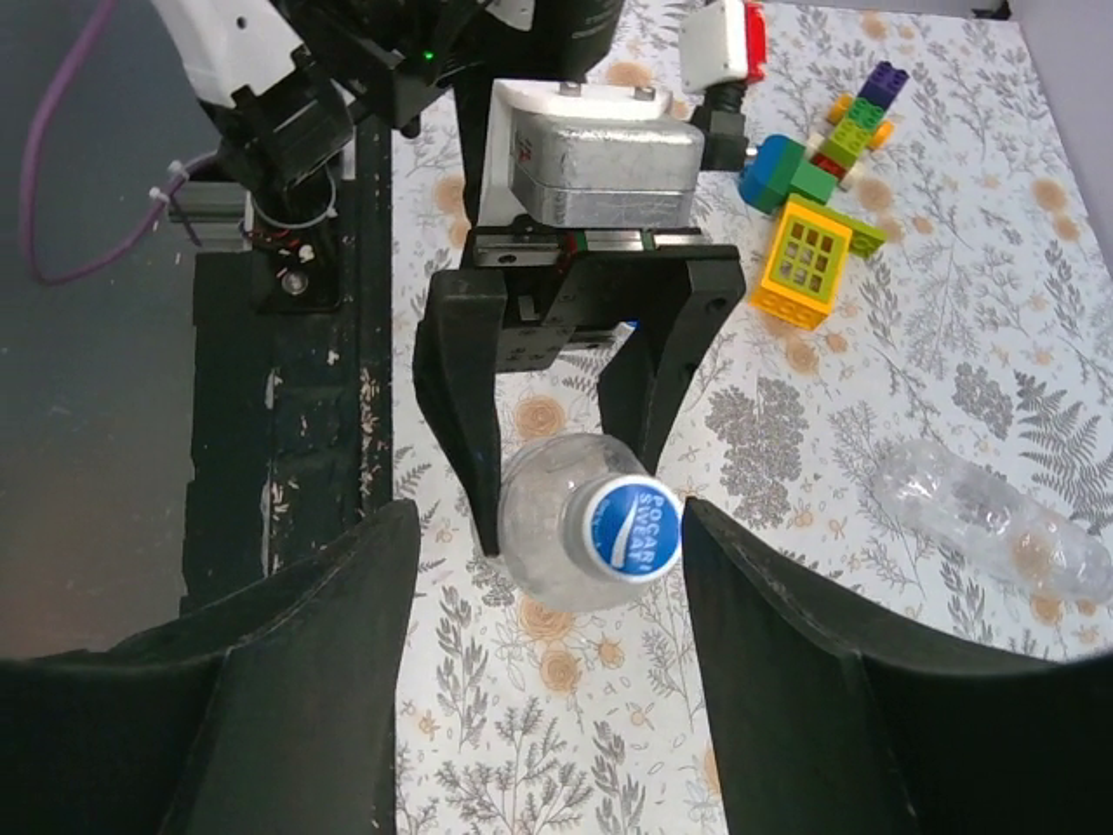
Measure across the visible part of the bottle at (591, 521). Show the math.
Actual span ≈ 6.2 cm
Opposite edges: (591, 435), (591, 609)
Span in the image = 609 - 435 = 174 px
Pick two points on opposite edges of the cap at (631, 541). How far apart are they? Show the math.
Actual span ≈ 2.8 cm
Opposite edges: (631, 475), (631, 581)
Span in the image = 581 - 475 = 106 px
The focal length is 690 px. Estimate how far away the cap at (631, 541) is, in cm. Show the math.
Distance from the camera = focal length × actual span / span in the image = 690 × 2.8 / 106 = 18.2 cm
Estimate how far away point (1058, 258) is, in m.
0.674
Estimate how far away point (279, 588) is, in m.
0.093
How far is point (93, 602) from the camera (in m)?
0.455
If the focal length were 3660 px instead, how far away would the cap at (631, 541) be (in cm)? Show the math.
Distance from the camera = focal length × actual span / span in the image = 3660 × 2.8 / 106 = 96.7 cm
